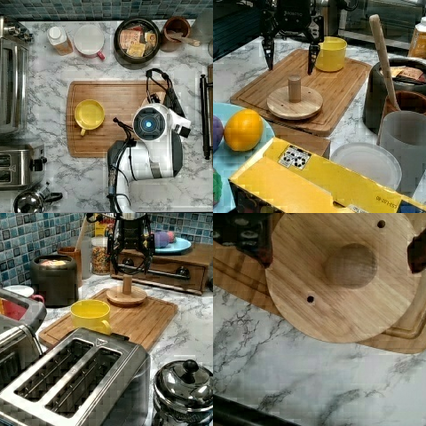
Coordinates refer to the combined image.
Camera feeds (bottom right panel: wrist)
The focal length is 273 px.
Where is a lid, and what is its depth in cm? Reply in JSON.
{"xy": [342, 275], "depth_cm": 18.8}
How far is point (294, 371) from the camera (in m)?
0.315
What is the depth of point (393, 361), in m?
0.307
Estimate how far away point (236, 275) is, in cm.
28.4
